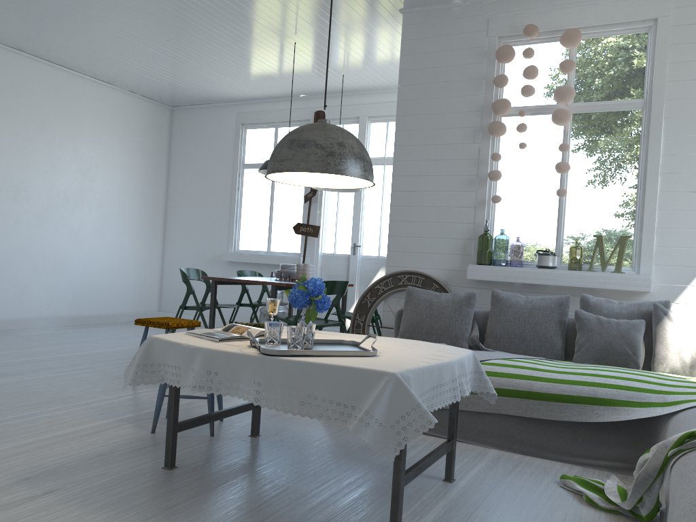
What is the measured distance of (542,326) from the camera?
4.70m

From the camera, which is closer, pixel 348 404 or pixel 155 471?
pixel 348 404

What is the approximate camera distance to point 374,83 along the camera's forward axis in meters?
8.33

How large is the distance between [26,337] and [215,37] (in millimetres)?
4294

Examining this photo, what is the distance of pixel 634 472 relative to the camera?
2839 millimetres

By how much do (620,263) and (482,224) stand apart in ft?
4.00

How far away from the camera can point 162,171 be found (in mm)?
10292

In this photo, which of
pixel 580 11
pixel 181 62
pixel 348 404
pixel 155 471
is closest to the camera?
pixel 348 404

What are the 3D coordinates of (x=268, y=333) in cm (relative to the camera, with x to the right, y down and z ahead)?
(-39, 30, 295)

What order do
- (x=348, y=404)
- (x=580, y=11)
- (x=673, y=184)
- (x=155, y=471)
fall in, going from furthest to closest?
(x=580, y=11) → (x=673, y=184) → (x=155, y=471) → (x=348, y=404)

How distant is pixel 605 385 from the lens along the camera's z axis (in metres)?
3.80

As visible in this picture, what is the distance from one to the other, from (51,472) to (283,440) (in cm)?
136

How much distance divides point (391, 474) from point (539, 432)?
3.64 feet

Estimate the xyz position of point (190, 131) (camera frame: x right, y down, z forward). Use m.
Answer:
(-2.66, -2.38, 10.20)

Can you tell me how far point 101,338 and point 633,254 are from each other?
20.5 ft

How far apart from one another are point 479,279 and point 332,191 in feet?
11.1

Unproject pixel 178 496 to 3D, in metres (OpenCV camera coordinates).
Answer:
(-0.80, 1.06, 2.85)

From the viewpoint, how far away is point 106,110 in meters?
9.20

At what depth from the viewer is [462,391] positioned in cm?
312

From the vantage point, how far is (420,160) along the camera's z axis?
5.81m

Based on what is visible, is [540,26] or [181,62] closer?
[540,26]

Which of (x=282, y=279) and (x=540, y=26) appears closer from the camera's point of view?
(x=540, y=26)

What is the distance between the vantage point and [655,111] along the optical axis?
4879mm
